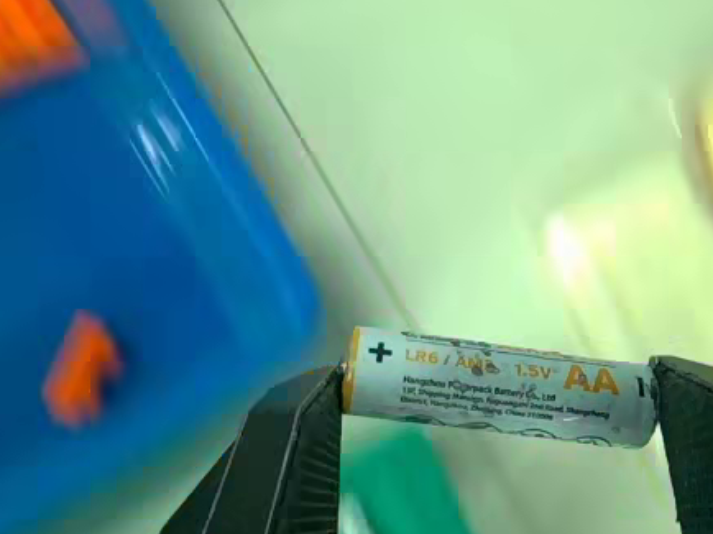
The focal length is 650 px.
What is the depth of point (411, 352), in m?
0.100
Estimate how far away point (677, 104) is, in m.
0.373
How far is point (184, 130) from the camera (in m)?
0.243
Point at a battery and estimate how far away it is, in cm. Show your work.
Pixel: (501, 386)
Opposite edges: (345, 369), (653, 407)
Span in pixels = sqrt((653 - 345)^2 + (407 - 369)^2) = 310 px
Physical span ≈ 4.8 cm
Depth = focal length * physical span / span in pixels = 650 * 4.8 / 310 = 10.1 cm
